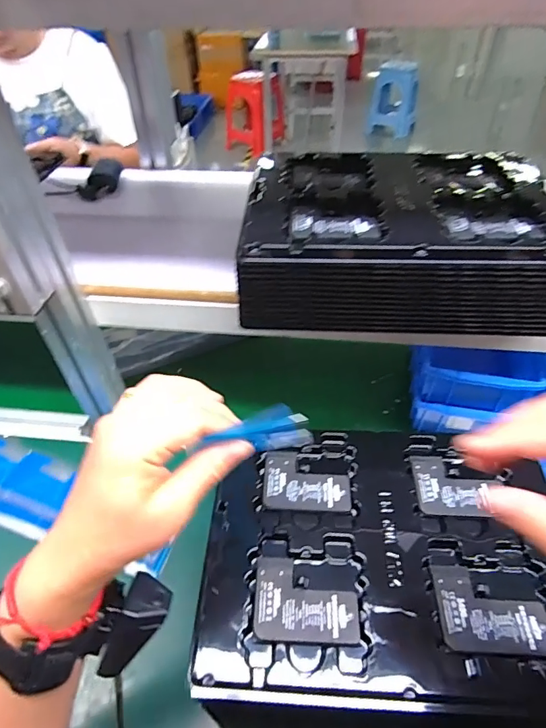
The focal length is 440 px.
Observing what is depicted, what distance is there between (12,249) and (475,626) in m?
0.45

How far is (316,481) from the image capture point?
39.7 centimetres

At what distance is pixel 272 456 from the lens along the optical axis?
1.367 ft

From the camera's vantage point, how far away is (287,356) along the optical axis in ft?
2.28

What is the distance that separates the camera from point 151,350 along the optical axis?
2.224ft

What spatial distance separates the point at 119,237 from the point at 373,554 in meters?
0.52

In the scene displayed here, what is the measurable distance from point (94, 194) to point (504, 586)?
62.6 centimetres

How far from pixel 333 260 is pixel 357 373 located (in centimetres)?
33.4

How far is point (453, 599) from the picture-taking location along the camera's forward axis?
0.33m

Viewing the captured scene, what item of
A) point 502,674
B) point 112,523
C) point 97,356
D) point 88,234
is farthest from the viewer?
point 88,234

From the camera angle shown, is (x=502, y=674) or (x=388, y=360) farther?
(x=388, y=360)

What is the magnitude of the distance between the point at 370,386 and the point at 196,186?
404 mm

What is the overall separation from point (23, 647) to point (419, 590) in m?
0.26

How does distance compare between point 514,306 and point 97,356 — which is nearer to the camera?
point 514,306

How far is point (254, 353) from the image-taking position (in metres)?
0.70

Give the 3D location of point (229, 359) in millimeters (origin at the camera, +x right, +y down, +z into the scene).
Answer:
(-69, -7, 702)

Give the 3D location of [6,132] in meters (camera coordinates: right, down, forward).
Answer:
(-0.203, -0.177, 0.336)

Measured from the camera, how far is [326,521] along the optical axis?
37.1 cm

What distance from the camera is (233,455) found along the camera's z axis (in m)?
0.26

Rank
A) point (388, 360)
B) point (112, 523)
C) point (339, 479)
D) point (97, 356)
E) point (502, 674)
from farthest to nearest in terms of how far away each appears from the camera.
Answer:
point (388, 360), point (97, 356), point (339, 479), point (502, 674), point (112, 523)

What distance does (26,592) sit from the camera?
238 mm

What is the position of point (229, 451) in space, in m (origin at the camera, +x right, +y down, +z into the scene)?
(-0.026, 0.051, 0.257)
